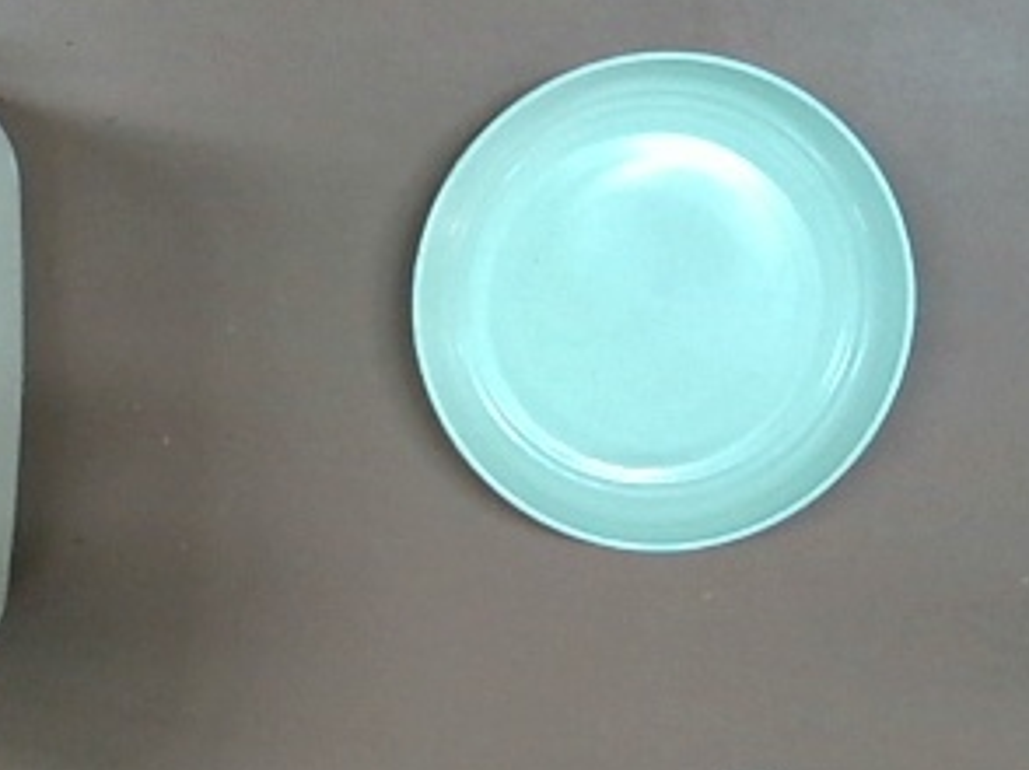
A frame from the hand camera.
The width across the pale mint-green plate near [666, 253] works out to 0.200 metres.
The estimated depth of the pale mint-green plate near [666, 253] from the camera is 0.551 metres.
